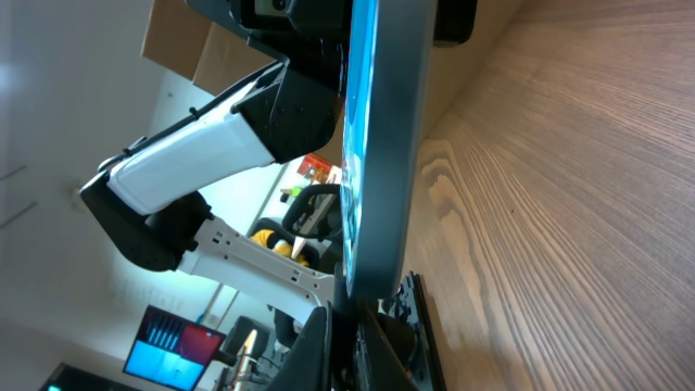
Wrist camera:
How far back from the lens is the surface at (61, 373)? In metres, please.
Its depth is about 3.24 metres.
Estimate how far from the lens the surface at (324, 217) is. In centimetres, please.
Roughly 221 centimetres.
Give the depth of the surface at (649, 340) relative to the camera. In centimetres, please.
Close to 27 centimetres.
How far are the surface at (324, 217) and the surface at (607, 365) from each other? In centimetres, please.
I'd say 195 centimetres.
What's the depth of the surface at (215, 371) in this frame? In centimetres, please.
Around 168 centimetres.
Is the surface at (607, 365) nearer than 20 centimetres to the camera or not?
Nope.
